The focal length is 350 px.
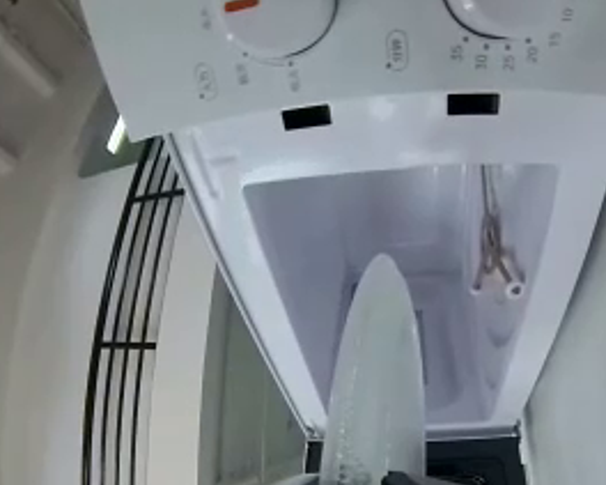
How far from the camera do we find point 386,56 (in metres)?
0.120

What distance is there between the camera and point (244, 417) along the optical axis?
9.867 feet

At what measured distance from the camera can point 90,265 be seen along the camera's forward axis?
341.7 cm

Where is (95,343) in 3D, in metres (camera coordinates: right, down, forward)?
(-1.968, 0.856, 3.005)

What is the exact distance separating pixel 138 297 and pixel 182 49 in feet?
11.154

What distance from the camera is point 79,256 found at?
3.494 meters

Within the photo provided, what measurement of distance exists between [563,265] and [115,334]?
3.496 meters

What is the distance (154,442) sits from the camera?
2.298m

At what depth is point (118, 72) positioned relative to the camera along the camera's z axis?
0.139 meters

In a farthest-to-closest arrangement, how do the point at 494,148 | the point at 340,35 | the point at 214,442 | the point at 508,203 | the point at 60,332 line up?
the point at 60,332, the point at 214,442, the point at 508,203, the point at 494,148, the point at 340,35

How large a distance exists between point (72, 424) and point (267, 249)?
11.907ft

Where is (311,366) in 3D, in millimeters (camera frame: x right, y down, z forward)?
(5, 106, 286)

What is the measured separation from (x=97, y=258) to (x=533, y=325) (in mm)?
3948

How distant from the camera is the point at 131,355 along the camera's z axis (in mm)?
2905

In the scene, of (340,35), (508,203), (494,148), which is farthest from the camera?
(508,203)

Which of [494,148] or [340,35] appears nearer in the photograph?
[340,35]

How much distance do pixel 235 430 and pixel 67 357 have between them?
1.780 metres

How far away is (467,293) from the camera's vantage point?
42.7 centimetres

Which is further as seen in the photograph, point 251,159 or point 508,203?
point 508,203

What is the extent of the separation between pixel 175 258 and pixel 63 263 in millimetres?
1591

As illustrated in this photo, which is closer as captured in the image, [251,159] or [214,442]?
[251,159]

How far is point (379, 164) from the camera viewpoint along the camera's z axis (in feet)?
0.576

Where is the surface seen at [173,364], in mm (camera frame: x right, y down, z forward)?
(-1024, 895, 2542)
